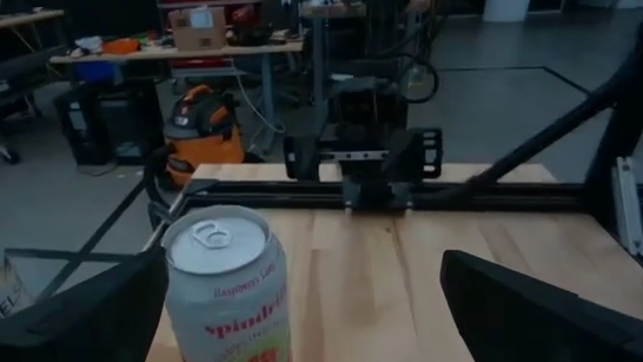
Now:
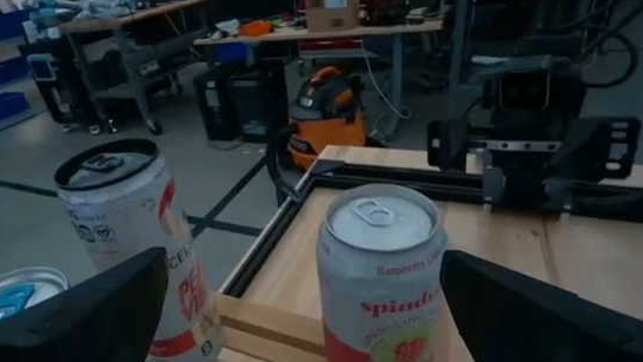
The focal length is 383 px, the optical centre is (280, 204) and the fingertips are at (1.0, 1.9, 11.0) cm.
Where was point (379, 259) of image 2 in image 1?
[216, 282]
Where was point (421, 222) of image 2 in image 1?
[256, 239]
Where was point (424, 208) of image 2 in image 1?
[260, 224]
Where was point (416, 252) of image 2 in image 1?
[251, 269]
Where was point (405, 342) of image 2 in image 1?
[255, 357]
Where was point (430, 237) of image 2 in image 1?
[263, 253]
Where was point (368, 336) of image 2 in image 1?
[218, 358]
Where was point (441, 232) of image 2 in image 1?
[274, 246]
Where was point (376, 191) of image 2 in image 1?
[216, 213]
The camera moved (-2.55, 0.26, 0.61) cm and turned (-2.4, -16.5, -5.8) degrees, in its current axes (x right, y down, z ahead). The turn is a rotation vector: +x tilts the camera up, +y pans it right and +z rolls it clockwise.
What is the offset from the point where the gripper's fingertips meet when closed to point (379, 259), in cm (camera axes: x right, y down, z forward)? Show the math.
Match in image 1: (216, 282)
Lens distortion: small
With the camera's turn undone = (216, 282) rotated by (2.4, 16.5, 5.8) degrees = (320, 264)
Parallax in x = 320 - 379 = -59 px
Pixels from centre = 320 - 280 = 40 px
Depth = (focal length · move right - pixels from centre · move ahead) / parallax = (383 · (-2.55) - 40 · 0.61) / (-59) = (-976.65 - 24.4) / (-59) = -1001.05 / (-59) = 17.0 cm
Right of the camera = (x - centre x) · depth / focal length = (379 - 280) · 17.0 / 383 = 4.4 cm
Down from the camera = (y - centre y) · depth / focal length = (259 - 204) · 17.0 / 383 = 2.4 cm
Offset = (right, down, depth) - fingertips = (4.4, 2.4, 17.0) - (1.0, 1.9, 11.0) = (3.4, 0.5, 6.0) cm
Between the fingers? no
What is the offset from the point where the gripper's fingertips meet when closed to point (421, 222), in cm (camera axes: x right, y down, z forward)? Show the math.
Match in image 1: (256, 239)
Lens distortion: small
With the camera's turn undone = (256, 239) rotated by (2.4, 16.5, 5.8) degrees = (365, 226)
Parallax in x = 365 - 421 = -56 px
Pixels from centre = 365 - 280 = 85 px
Depth = (focal length · move right - pixels from centre · move ahead) / parallax = (383 · (-2.55) - 85 · 0.61) / (-56) = (-976.65 - 51.85) / (-56) = -1028.5 / (-56) = 18.4 cm
Right of the camera = (x - centre x) · depth / focal length = (421 - 280) · 18.4 / 383 = 6.8 cm
Down from the camera = (y - centre y) · depth / focal length = (222 - 204) · 18.4 / 383 = 0.9 cm
Offset = (right, down, depth) - fingertips = (6.8, 0.9, 18.4) - (1.0, 1.9, 11.0) = (5.8, -1.0, 7.4) cm
Between the fingers? no
